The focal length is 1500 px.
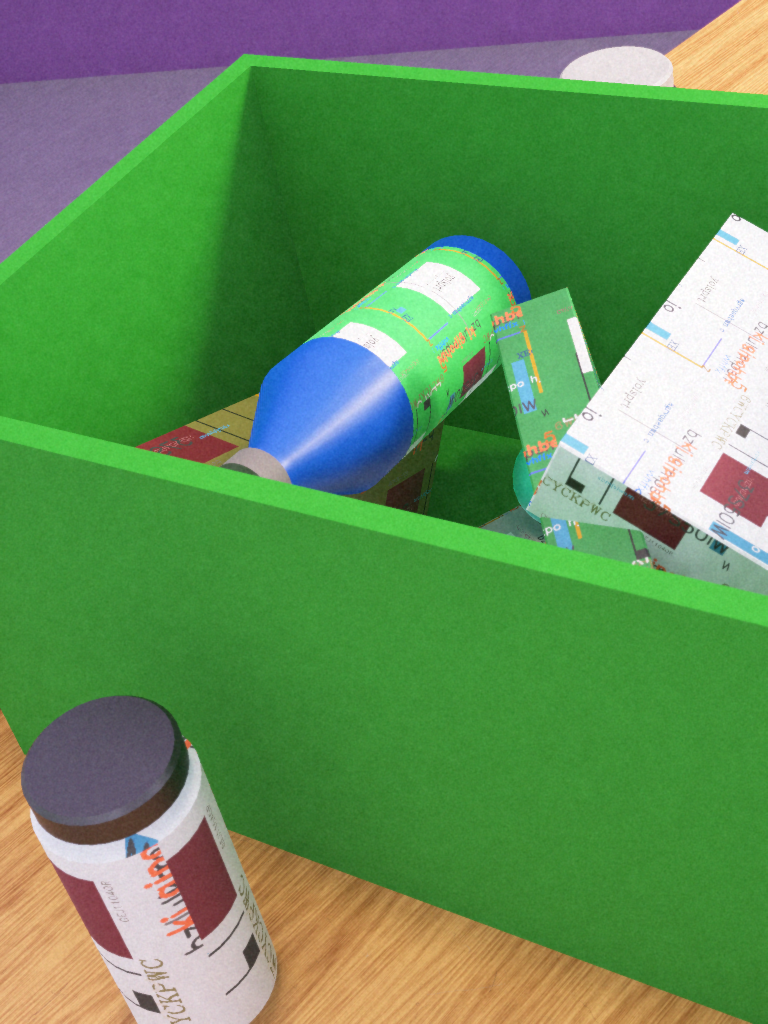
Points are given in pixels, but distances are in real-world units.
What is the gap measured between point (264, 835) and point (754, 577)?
0.870 feet

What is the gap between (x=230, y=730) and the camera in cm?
61.4

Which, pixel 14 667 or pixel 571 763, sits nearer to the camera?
pixel 571 763

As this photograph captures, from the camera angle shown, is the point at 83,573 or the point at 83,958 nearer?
the point at 83,573

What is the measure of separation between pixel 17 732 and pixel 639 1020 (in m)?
0.32

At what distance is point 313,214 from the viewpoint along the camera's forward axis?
2.648ft

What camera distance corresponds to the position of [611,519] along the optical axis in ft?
1.73

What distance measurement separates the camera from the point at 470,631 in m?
0.49

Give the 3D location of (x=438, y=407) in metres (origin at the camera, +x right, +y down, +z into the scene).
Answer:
(0.024, -0.046, 0.657)

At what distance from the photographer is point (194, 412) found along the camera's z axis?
78.0 cm

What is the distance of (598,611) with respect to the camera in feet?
1.48

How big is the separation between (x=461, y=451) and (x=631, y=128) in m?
0.23

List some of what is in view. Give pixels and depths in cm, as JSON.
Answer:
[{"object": "bottle", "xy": [383, 371], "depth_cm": 62.6}]

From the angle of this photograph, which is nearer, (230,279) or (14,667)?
(14,667)

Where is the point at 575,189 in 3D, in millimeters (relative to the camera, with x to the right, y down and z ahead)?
(91, -154, 713)

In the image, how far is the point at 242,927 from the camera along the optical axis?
0.57 meters

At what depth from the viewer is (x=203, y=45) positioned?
339.6cm

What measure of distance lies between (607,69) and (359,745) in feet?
1.74
